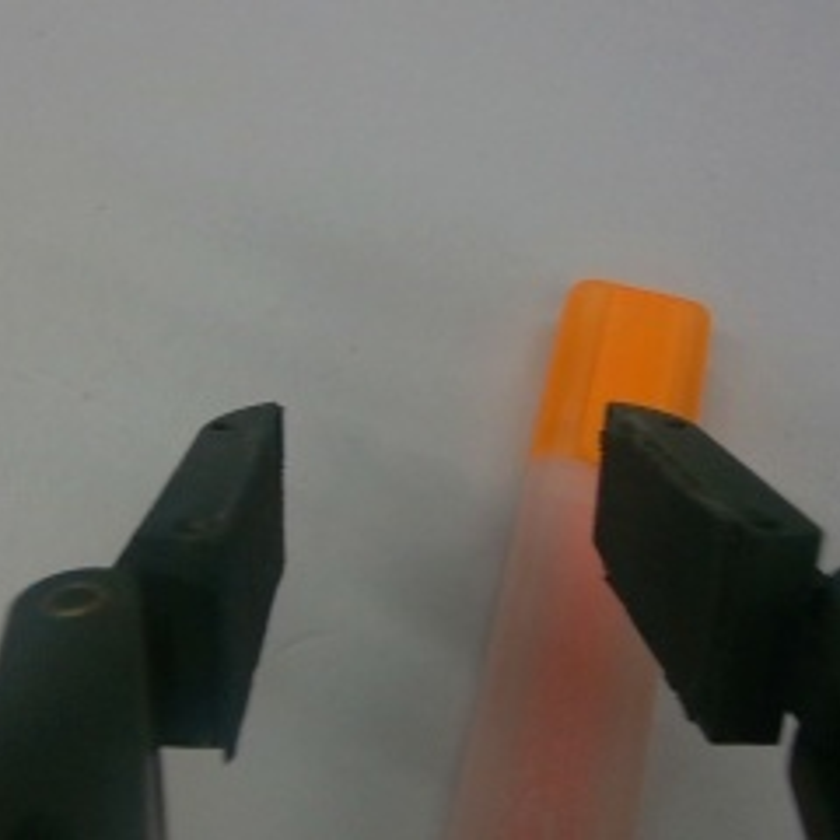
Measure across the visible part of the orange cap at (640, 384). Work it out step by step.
True size ≈ 2.7 cm
Edges: (551, 364), (697, 398)
Size in pixels = √((697 − 551)² + (398 − 364)²) = 150 px
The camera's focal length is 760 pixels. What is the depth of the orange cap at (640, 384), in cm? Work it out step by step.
Distance from the camera = focal length × true size / size in pixels = 760 × 2.7 / 150 = 13.7 cm
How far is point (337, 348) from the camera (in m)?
0.151
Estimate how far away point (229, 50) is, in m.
0.180
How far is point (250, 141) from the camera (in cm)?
17.0
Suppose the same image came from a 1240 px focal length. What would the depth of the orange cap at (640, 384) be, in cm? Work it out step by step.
Distance from the camera = focal length × true size / size in pixels = 1240 × 2.7 / 150 = 22.3 cm
